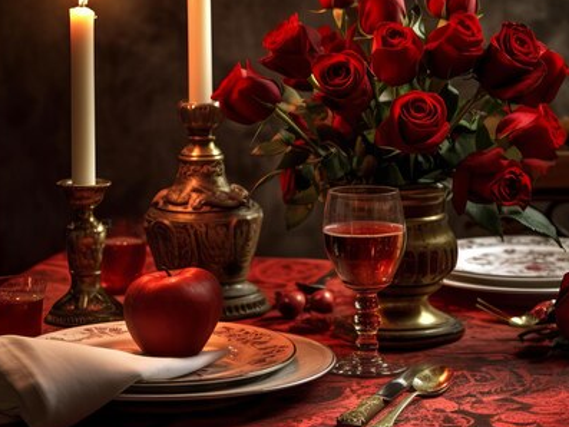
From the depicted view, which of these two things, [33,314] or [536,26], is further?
[536,26]

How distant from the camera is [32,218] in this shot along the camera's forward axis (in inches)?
123

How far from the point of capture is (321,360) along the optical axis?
3.91ft

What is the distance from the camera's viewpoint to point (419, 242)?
136 centimetres

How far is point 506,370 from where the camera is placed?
1239 mm

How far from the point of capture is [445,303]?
1582mm

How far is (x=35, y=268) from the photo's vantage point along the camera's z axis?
5.97 feet

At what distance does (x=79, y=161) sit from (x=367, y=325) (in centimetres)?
46

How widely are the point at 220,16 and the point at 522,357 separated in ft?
7.58

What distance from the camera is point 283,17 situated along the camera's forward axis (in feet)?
11.2

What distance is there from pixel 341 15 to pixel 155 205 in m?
0.35

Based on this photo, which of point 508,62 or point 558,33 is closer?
point 508,62

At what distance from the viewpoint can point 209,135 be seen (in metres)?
1.54

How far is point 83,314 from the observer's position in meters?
1.47

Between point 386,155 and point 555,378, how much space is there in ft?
1.09

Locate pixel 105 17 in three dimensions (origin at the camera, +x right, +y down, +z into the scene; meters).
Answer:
(-0.53, -0.58, 3.45)

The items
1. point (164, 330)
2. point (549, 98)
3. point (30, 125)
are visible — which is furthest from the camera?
point (30, 125)

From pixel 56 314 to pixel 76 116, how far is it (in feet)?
0.84

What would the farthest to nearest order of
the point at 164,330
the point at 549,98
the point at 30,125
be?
the point at 30,125, the point at 549,98, the point at 164,330

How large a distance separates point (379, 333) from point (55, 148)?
208 cm

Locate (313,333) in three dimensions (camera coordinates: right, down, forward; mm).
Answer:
(36, 150, 1435)

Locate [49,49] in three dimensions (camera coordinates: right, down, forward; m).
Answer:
(-0.65, -0.45, 3.19)

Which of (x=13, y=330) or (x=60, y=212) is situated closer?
(x=13, y=330)
